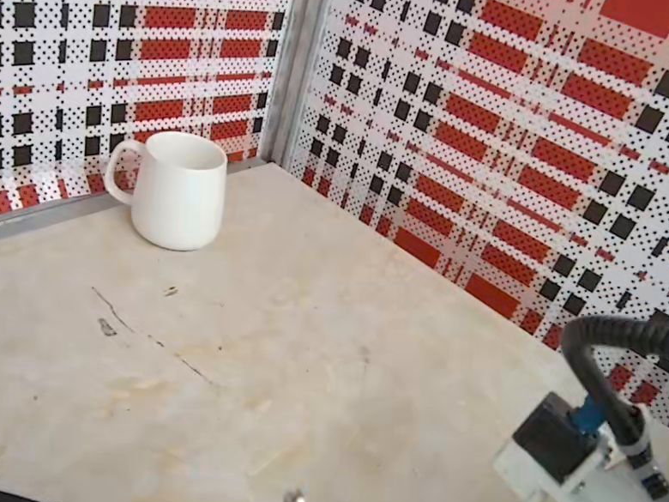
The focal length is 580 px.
Camera distance of the spot at <395, 392> (inches)? Round it. Leave out the unit.
Answer:
21
What is the Euclidean distance between the spot at <117, 451> and the spot at <69, 408> (inches)? Round it. Leave out the unit.
Answer:
2
Compute the depth of the spot at <398, 50> in camera coordinates. Report lengths in inches. Round it. Leave out the unit.
Answer:
29
Need to know if the spot at <117, 451> is further from the camera than the spot at <211, 322>.
Answer:
No
From the camera's point of view, is the spot at <69, 408> or the spot at <547, 28> farther away?
Answer:
spot at <547, 28>
Tell me the distance from the viewpoint to the spot at <69, 56>. Report lengths in inches. Round it. Leave out the unit.
Answer:
22
